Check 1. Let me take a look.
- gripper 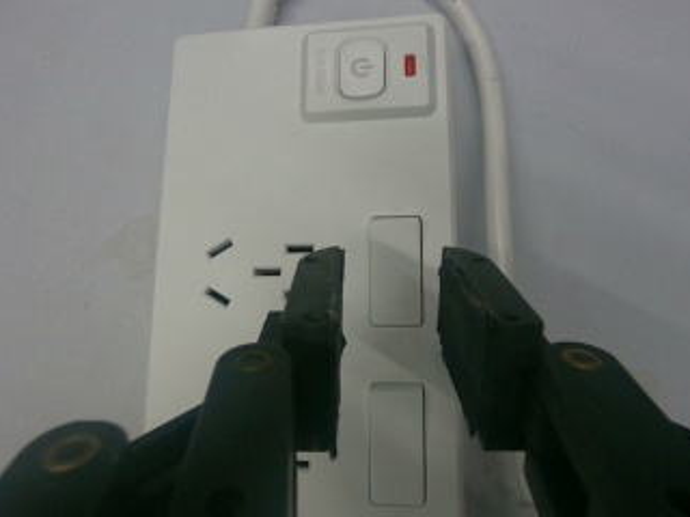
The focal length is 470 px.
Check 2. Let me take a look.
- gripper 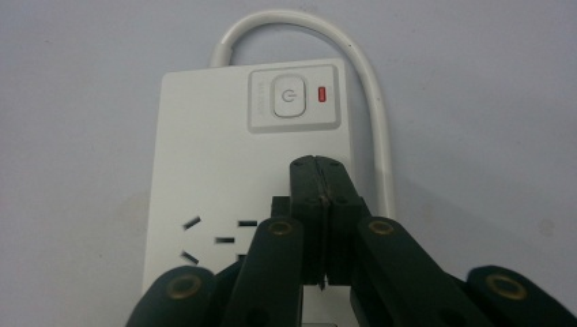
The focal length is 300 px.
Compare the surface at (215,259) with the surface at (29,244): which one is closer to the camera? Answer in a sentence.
It's the surface at (215,259).
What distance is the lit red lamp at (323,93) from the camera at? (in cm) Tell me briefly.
About 12.3 cm from the camera.
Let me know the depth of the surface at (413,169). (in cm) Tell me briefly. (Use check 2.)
About 13.6 cm from the camera.
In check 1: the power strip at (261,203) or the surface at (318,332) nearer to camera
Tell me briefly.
The surface at (318,332), it seems.
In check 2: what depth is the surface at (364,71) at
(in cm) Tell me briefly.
Roughly 14.3 cm.
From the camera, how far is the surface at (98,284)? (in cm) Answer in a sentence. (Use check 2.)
Its depth is about 14.7 cm.
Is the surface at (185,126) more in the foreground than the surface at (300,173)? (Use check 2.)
no
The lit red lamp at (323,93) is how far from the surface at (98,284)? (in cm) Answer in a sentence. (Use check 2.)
I'd say 14.3 cm.
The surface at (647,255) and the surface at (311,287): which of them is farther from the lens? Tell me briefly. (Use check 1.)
The surface at (647,255).
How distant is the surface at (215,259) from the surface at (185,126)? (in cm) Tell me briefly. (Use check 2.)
Looks like 5.9 cm.
